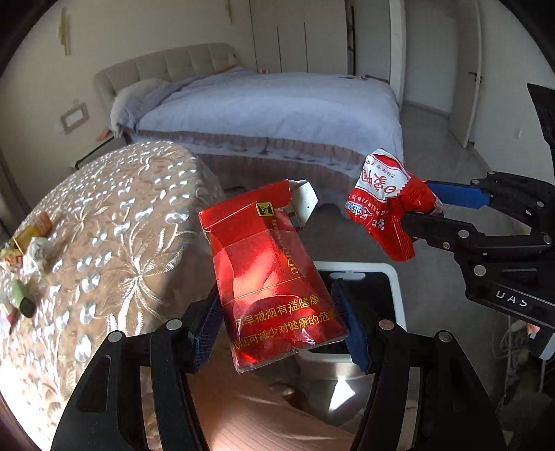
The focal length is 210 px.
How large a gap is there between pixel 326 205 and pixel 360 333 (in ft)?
3.068

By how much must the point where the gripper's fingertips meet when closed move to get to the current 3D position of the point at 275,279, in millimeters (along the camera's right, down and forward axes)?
(-1, -15, -43)

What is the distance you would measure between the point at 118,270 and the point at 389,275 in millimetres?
444

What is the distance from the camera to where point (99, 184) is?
28.8cm

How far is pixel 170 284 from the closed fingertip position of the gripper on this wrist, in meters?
0.078

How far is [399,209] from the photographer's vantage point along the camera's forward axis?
11.9cm

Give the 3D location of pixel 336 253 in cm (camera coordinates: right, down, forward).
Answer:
(22.1, 8.1, 79.0)

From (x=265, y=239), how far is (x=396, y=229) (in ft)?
0.295

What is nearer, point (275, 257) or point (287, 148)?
point (275, 257)

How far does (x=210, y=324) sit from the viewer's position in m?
0.082

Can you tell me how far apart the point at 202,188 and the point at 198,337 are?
19.0cm

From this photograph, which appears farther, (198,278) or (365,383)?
(365,383)

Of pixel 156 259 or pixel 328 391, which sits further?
pixel 328 391

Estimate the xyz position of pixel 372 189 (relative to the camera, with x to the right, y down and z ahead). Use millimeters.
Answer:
(61, -28, 126)

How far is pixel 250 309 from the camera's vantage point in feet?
0.274

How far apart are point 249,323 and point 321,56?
3.393 meters

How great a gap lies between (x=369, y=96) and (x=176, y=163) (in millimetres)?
887

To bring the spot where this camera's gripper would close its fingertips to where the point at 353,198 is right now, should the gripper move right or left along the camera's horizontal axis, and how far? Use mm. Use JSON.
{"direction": "right", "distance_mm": 52}

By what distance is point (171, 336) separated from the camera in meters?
0.064

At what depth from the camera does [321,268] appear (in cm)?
42.2

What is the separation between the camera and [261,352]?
75mm

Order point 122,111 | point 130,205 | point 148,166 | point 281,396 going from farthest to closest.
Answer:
1. point 122,111
2. point 281,396
3. point 148,166
4. point 130,205

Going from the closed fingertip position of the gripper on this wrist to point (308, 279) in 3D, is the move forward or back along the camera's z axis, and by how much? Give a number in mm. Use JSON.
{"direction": "back", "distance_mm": 41}

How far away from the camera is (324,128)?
2.151ft

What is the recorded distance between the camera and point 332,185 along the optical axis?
81.7cm

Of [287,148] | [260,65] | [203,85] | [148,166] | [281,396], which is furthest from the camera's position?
[260,65]

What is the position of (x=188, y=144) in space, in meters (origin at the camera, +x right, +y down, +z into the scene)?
(-0.480, -0.469, 1.005)
